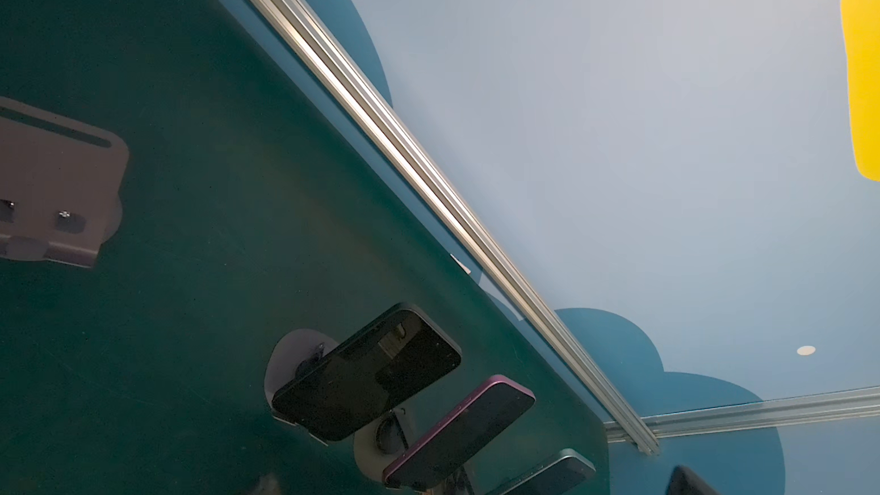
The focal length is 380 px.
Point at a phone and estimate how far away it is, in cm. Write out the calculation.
Position in the image: (502, 399)
Edges: (401, 486), (518, 384)
Span in the image = √((518 - 401)² + (486 - 384)²) = 155 px
Actual span ≈ 14.5 cm
Distance = focal length · actual span / span in the image = 380 · 14.5 / 155 = 35.5 cm
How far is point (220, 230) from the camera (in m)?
0.336
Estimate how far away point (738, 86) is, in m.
0.385
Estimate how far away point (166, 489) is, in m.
0.258
